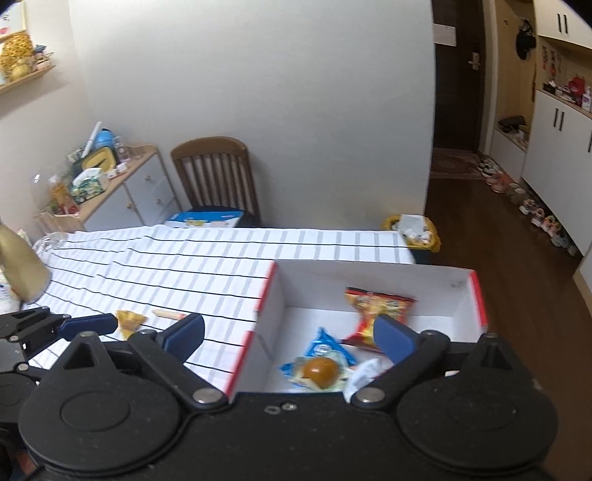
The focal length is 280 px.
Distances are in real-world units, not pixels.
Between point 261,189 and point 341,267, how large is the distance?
103.3 cm

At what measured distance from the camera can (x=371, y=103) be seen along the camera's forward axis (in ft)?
3.155

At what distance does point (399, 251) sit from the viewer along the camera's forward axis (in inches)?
19.81

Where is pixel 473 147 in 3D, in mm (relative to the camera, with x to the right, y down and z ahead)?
(1983, -1140, 2344)

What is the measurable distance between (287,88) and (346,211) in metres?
0.655

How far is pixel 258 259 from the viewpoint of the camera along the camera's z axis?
54.8 centimetres

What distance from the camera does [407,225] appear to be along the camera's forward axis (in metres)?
1.186

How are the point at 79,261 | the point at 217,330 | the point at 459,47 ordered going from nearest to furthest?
the point at 217,330
the point at 79,261
the point at 459,47

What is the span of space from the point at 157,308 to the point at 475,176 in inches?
103.54

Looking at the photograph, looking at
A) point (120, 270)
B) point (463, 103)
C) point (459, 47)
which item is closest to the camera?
point (120, 270)

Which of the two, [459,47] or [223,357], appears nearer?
[223,357]

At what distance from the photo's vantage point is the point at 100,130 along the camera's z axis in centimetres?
107.5

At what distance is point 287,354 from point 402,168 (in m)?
1.050

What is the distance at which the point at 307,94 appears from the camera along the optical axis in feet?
3.208

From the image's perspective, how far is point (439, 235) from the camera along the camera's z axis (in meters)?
1.607

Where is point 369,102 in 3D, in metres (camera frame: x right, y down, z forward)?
(0.316, -0.601, 0.960)

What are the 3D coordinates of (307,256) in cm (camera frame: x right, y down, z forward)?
(3.3, 0.8, 53.2)

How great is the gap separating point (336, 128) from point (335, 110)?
0.081 metres

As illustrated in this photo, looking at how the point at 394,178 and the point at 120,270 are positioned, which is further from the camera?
the point at 394,178

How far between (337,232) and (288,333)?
0.820 ft

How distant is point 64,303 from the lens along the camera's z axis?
52.5cm

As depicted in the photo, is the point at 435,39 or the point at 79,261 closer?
the point at 79,261

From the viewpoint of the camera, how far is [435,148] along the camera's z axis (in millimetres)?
2451
